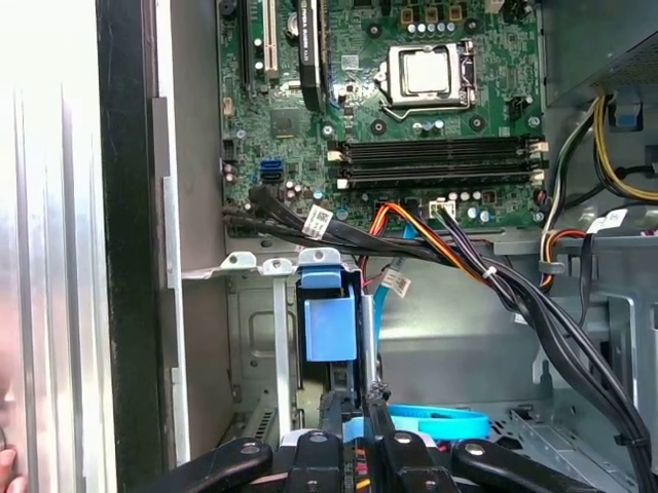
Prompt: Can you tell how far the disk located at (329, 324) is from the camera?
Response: 6.8 in

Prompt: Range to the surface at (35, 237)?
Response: 13.1 in

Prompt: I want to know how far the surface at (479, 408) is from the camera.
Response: 12.8 in

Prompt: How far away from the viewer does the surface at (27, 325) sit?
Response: 13.1 in

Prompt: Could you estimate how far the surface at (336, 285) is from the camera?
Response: 6.6 in

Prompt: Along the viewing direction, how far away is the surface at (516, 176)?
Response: 11.4 in

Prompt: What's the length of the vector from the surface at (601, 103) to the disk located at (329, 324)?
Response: 10.8 in

